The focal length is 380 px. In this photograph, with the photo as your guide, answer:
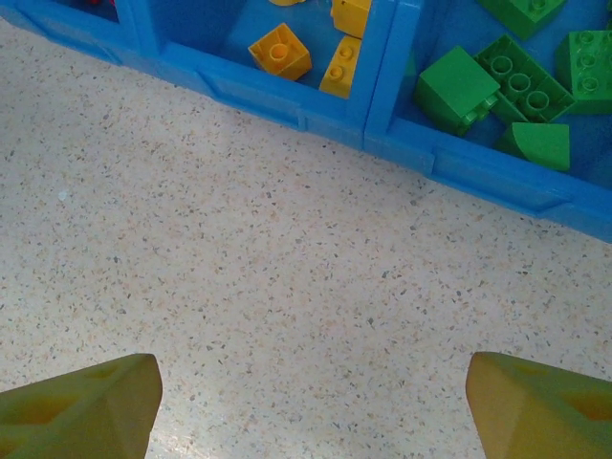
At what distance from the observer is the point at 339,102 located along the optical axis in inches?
8.29

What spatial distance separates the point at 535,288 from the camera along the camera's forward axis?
0.233m

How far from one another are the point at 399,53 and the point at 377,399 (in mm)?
197

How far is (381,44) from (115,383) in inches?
6.64

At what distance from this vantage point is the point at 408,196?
0.837ft

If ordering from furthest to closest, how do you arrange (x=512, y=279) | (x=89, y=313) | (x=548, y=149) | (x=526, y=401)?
1. (x=89, y=313)
2. (x=512, y=279)
3. (x=548, y=149)
4. (x=526, y=401)

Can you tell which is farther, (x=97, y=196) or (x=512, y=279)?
(x=97, y=196)

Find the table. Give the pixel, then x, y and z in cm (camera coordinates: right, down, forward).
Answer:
(287, 268), at (-1.4, 2.4, 25.7)

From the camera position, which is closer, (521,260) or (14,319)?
(521,260)

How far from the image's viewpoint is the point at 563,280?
232mm

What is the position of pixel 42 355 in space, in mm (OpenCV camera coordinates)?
(-193, 89, 270)

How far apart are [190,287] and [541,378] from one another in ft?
0.755

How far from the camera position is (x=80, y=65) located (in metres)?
0.313

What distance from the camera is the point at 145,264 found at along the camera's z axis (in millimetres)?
272

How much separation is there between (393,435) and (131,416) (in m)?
0.195

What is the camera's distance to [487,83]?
224 mm

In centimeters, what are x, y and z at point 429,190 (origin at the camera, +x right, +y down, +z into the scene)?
(8.3, -2.9, 25.4)

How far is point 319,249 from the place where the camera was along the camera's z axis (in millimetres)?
257
